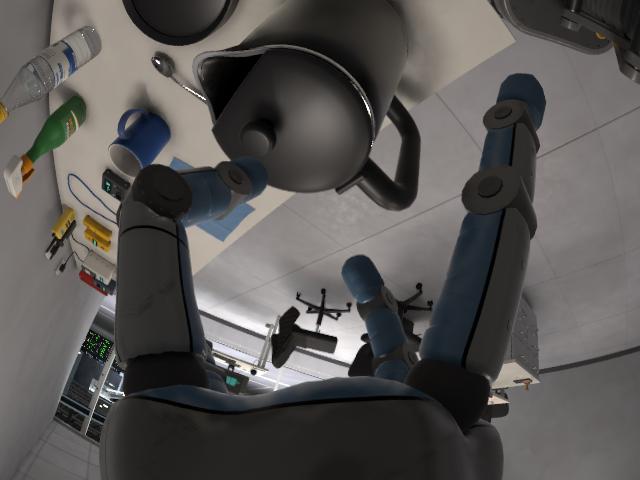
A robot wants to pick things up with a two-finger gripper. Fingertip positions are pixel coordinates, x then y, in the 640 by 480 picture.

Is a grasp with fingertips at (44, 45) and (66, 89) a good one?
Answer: No

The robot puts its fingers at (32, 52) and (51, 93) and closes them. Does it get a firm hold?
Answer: Yes

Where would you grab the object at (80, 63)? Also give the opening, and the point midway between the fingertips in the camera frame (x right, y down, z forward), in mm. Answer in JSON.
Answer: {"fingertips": [[31, 51], [55, 94]], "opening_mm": 84, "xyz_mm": [-409, -247, 277]}

